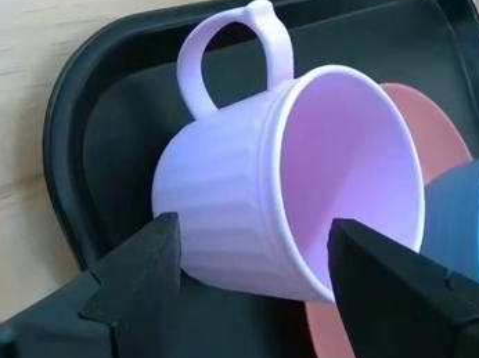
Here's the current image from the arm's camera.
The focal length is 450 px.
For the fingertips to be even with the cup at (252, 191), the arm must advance 31 mm.
